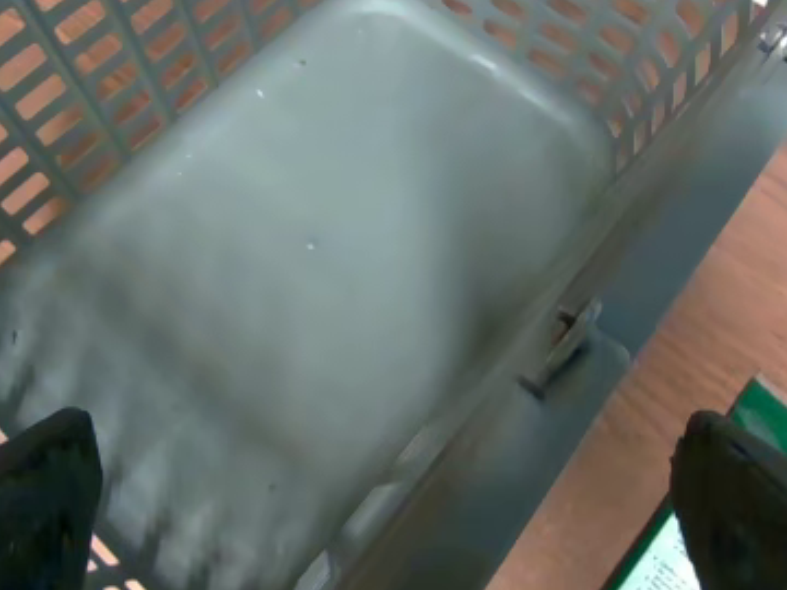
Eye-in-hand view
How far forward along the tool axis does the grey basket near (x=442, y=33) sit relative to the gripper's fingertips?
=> Approx. 16.6 in.
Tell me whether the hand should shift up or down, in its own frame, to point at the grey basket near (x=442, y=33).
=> Down.
